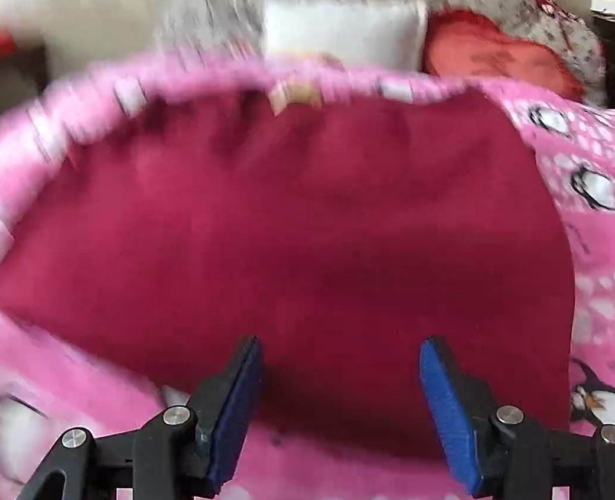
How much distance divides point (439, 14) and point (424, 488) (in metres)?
0.981

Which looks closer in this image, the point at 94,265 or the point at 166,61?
the point at 94,265

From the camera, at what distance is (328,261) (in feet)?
0.515

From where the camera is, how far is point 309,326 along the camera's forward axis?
0.456 feet

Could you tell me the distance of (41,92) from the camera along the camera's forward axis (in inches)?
56.33

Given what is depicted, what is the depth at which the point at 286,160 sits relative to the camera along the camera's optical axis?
22.1 cm

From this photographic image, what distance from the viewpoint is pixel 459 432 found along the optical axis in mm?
72

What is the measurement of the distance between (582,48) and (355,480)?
1.141m

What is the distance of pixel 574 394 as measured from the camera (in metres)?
0.125

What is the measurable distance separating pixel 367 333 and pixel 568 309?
97mm

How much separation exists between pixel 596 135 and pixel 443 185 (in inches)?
11.99

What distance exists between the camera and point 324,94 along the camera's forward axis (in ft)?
0.976

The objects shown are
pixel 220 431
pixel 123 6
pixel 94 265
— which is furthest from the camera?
pixel 123 6

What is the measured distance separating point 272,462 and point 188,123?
26.5cm

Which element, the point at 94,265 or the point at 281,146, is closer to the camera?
the point at 94,265

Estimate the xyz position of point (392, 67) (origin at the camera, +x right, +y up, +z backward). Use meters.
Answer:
(0.187, 0.418, -0.742)

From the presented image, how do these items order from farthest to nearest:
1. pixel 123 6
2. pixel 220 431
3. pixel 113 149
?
pixel 123 6 > pixel 113 149 > pixel 220 431

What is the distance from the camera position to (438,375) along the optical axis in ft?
0.310

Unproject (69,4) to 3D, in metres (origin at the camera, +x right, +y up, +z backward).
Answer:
(-1.149, 1.143, -1.144)

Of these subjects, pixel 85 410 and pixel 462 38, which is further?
pixel 462 38

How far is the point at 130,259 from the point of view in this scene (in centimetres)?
17.4

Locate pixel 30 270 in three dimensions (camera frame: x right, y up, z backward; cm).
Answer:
(-17.5, -1.2, -18.1)

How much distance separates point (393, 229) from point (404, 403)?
3.18 inches
